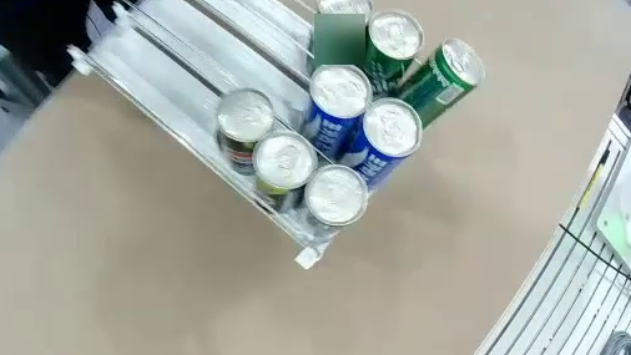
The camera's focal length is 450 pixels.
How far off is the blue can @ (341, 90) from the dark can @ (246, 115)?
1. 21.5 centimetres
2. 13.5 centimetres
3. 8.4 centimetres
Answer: 3
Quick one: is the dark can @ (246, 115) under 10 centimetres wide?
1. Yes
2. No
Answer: 1
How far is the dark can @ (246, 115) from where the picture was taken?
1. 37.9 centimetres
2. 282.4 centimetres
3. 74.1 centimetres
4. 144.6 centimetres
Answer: 1
